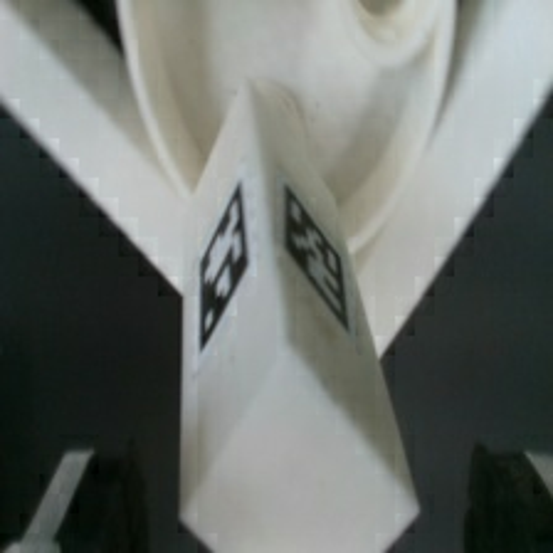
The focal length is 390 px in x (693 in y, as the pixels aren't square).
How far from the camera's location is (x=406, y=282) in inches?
5.66

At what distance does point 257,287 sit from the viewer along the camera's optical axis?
86 mm

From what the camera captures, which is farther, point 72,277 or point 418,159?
point 72,277

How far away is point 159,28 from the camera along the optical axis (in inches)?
5.59

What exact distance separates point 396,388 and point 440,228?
72mm

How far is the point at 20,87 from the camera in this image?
0.13 metres

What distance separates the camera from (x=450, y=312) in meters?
0.18

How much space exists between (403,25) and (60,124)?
11.7 centimetres

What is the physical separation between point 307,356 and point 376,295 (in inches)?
3.09

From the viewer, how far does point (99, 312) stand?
0.642 ft

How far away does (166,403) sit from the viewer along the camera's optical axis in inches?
8.26

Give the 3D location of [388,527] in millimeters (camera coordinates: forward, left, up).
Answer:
(82, -23, -30)

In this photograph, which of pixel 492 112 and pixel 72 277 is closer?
pixel 492 112

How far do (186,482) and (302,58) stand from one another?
3.81 inches

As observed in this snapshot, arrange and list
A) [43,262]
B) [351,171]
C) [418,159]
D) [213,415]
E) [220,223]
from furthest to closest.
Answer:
[43,262] > [351,171] > [418,159] > [220,223] > [213,415]

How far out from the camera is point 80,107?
0.14m

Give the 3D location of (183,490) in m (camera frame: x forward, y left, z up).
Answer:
(0.089, 0.022, -0.028)

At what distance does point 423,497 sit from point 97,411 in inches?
7.12

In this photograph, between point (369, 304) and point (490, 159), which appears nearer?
point (490, 159)

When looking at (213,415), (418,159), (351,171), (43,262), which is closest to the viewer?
(213,415)

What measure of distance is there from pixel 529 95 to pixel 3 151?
0.21 meters

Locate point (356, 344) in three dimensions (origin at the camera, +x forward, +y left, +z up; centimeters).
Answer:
(9.3, -1.8, -1.0)

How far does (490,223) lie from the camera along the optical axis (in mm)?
166
